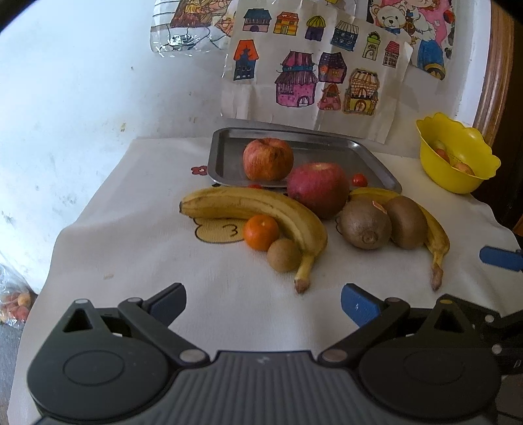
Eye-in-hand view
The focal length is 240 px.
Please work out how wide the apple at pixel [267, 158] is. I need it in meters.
0.065 m.
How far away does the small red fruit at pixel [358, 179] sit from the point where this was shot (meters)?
0.337 m.
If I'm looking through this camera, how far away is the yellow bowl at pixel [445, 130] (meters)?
0.447 m.
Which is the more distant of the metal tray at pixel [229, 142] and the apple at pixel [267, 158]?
The metal tray.
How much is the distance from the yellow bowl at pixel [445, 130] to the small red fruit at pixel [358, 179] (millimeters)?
378 mm.
